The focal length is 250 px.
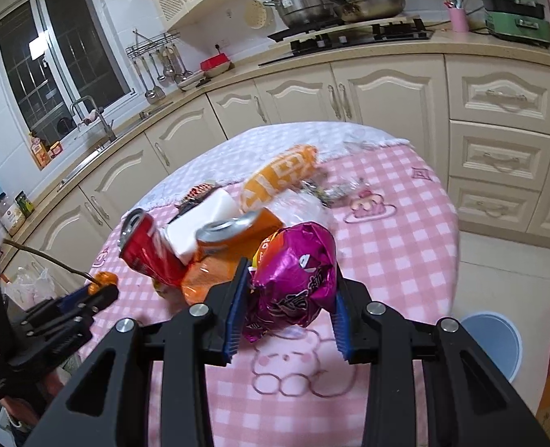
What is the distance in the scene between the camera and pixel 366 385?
5.19 inches

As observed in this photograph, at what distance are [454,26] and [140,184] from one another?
1.630 metres

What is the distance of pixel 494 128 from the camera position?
0.510m

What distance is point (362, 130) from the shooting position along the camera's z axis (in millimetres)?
363

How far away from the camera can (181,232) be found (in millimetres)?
284

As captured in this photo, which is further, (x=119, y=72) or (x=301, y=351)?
(x=119, y=72)

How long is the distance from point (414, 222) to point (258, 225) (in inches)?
5.68

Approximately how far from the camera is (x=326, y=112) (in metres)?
0.901

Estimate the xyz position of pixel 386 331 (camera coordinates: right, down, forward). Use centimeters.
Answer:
(3.4, 3.5, 6.8)

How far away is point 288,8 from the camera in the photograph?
2.650 ft

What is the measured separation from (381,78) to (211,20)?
5.197 feet

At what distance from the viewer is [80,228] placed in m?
0.921

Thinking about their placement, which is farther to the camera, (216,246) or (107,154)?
(107,154)

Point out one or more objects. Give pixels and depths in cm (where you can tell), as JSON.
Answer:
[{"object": "crumpled magenta foil wrapper", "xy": [298, 274], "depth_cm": 9.6}, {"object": "orange-and-white snack packet", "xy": [282, 181], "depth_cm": 27.6}, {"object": "pale blue bin", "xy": [493, 339]}, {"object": "red can", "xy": [148, 250], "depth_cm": 19.6}, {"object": "white box", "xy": [187, 228]}, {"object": "crushed orange can", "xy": [233, 233], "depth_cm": 19.0}]

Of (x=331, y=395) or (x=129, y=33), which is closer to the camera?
(x=331, y=395)

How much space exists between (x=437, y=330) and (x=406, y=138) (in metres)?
0.881

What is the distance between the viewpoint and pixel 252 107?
112.2 centimetres

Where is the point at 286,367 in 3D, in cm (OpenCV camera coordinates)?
(0.7, 10.7, 16.2)
